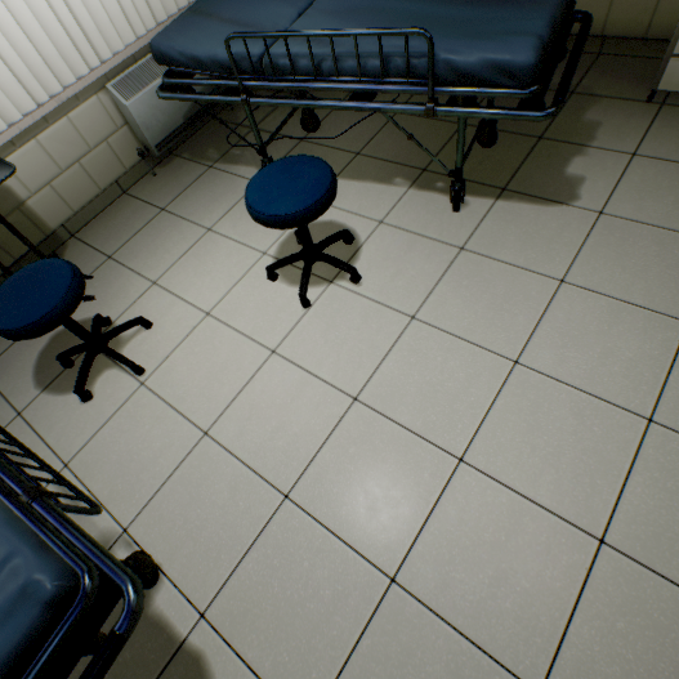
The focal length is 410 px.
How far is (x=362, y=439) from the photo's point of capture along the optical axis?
1.73 m

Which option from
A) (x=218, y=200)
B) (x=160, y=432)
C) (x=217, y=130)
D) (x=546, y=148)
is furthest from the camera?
(x=217, y=130)

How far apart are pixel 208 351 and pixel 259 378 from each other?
0.36 m

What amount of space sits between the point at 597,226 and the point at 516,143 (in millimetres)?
801

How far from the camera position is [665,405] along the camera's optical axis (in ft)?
5.25

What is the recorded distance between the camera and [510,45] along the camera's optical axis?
160 cm

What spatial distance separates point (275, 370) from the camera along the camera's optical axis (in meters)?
1.99

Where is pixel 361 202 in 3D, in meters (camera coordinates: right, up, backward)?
(0.13, 0.83, -2.54)

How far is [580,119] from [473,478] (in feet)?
7.62

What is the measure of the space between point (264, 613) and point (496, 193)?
7.61 ft

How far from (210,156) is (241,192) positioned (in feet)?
1.97

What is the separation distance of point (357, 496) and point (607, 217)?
1.85 meters

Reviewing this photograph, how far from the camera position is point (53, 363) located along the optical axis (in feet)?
7.49

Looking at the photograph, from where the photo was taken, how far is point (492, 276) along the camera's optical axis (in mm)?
2062

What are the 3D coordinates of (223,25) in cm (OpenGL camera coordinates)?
(-63, 168, -220)

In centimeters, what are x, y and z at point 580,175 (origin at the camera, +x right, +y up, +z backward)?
(132, 90, -232)

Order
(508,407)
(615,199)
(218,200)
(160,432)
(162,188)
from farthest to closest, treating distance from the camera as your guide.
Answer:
1. (162,188)
2. (218,200)
3. (615,199)
4. (160,432)
5. (508,407)

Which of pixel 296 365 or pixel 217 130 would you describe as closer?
pixel 296 365

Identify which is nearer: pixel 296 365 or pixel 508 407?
pixel 508 407

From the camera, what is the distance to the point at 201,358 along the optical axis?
2112 mm

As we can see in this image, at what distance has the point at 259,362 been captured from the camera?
80.1 inches

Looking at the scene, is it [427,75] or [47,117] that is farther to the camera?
[47,117]

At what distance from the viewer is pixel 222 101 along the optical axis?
2.23m
